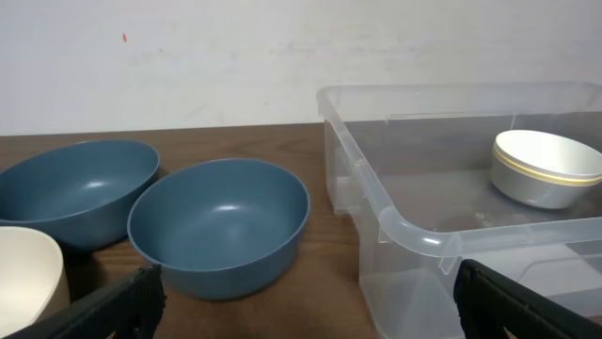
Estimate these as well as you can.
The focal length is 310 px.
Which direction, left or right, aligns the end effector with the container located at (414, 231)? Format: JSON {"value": "right"}
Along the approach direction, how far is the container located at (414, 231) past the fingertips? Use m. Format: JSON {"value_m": 0.060}
